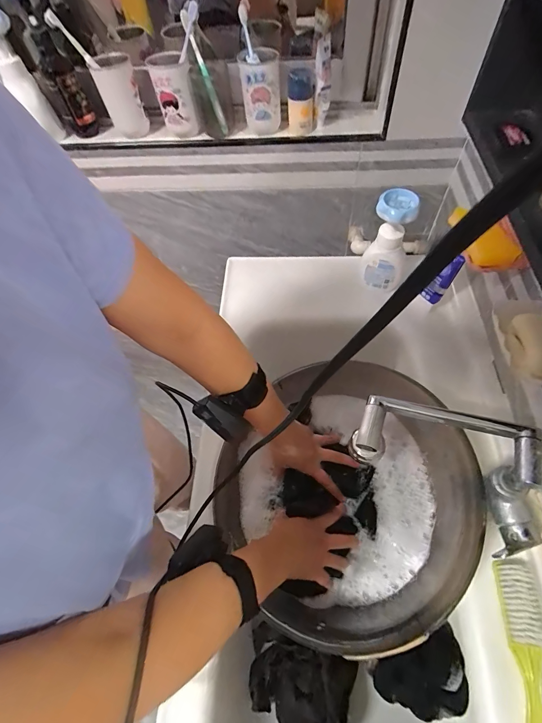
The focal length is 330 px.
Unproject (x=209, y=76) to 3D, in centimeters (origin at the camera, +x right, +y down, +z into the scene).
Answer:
(-11.3, -53.9, 66.0)

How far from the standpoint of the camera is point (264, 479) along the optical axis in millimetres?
536

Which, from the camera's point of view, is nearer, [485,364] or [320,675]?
[320,675]

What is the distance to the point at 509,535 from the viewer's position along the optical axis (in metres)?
0.37

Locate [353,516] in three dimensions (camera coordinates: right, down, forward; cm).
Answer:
(13.2, 24.6, 50.1)

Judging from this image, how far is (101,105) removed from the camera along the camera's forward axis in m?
0.71

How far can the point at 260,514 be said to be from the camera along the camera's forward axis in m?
0.51

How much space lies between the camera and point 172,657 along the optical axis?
269 millimetres

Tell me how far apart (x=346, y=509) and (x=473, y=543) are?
0.606 ft

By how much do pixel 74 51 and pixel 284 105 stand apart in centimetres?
39.1

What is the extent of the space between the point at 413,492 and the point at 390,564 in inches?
4.41

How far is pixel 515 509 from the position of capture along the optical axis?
378mm

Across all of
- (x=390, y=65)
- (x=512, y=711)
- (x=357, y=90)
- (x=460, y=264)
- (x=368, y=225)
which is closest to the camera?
(x=512, y=711)

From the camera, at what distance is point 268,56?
623 mm

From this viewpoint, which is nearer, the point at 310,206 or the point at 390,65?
the point at 390,65

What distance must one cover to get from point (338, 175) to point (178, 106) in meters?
0.35

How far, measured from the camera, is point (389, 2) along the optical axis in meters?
0.60

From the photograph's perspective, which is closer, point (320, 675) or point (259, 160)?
point (320, 675)

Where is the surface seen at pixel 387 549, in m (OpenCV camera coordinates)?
(0.176, 0.283, 0.470)

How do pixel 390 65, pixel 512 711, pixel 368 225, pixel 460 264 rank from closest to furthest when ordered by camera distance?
pixel 512 711
pixel 460 264
pixel 390 65
pixel 368 225

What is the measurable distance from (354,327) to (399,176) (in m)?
0.38

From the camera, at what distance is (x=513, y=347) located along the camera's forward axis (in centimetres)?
41.8

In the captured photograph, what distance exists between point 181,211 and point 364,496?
0.77 m
